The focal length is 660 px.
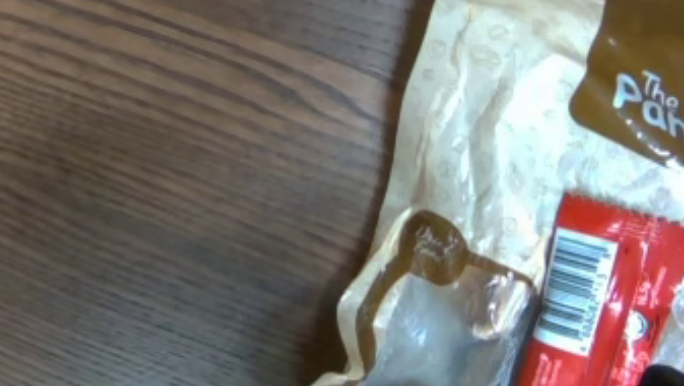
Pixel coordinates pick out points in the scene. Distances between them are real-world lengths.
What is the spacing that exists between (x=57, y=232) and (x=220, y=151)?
6.5 centimetres

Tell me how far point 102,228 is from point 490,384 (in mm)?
135

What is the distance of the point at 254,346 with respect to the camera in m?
0.23

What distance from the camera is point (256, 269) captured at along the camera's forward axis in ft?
0.74

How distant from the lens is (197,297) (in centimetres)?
22.6

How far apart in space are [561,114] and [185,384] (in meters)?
0.15

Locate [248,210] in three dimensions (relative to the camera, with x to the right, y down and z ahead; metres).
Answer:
(-0.032, 0.006, 0.222)

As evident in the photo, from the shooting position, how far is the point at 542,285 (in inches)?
7.84

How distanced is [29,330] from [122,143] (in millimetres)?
78

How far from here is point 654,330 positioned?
0.641 feet

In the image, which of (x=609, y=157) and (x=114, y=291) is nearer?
(x=609, y=157)

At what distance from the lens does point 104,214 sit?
0.22 metres

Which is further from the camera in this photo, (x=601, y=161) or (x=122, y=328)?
(x=122, y=328)

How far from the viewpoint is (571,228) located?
19.5cm

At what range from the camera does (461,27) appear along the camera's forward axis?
202mm

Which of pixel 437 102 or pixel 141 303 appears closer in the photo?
pixel 437 102

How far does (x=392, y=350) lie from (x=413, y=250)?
0.104 ft

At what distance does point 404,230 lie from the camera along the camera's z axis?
0.697ft

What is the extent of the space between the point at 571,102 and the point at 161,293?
14.4 cm

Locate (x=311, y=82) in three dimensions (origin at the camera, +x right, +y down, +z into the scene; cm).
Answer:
(-1.1, -3.6, 21.6)

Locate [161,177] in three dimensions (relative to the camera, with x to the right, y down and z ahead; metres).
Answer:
(-0.062, -0.005, 0.219)
